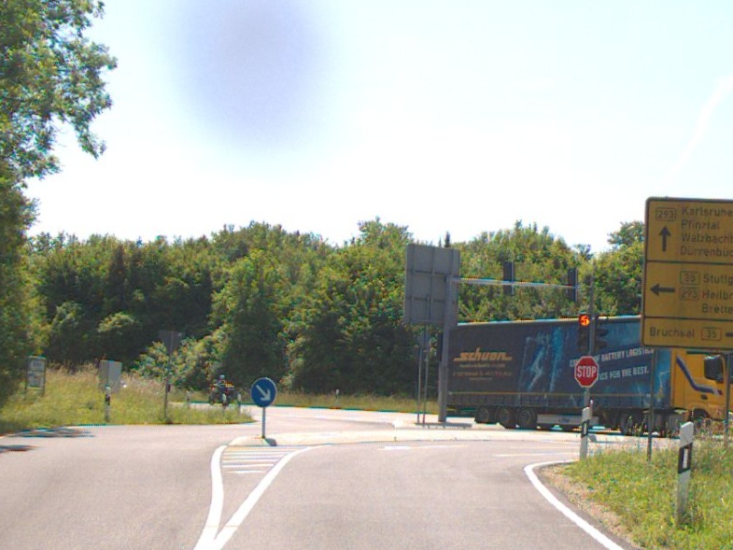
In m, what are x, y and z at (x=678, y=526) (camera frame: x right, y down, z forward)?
(3.01, 2.31, 14.30)

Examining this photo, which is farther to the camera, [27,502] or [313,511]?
[27,502]

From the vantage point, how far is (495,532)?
13.8m

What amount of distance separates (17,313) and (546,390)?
20.3 m

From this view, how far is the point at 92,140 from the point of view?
4152 centimetres

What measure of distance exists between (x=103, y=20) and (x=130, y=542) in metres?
29.0

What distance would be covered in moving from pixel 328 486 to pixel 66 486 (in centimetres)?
317

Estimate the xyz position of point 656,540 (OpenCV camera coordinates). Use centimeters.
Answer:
(265, 231, 1351)

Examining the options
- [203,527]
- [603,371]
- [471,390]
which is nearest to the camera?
[203,527]

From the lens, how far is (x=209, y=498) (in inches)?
672

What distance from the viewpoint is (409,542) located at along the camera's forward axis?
12997 mm

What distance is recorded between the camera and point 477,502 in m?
17.3

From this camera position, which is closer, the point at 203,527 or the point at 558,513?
the point at 203,527

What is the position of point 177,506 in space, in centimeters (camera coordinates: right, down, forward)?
(-198, 233, 1610)

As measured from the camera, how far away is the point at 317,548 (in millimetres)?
12444

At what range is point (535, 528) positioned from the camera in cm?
1435

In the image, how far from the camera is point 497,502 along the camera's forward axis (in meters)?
17.1

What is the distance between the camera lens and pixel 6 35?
1245 inches

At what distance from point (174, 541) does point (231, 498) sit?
4.27m

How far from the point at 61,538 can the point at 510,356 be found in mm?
46756

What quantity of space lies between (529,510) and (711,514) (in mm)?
2541

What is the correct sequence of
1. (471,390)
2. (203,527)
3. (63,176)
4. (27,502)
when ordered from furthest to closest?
(471,390), (63,176), (27,502), (203,527)

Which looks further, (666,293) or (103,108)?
(103,108)
